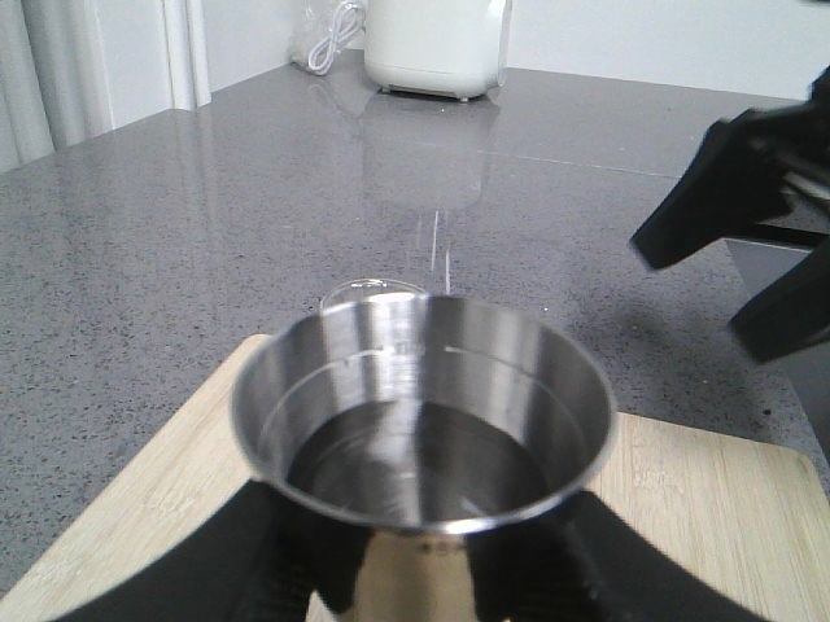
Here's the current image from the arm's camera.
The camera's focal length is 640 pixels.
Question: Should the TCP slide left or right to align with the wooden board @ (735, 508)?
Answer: Right

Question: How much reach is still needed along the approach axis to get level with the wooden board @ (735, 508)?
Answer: 11.4 centimetres

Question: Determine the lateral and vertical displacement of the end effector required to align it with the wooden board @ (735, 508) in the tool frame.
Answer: 13.2 centimetres right; 10.5 centimetres down

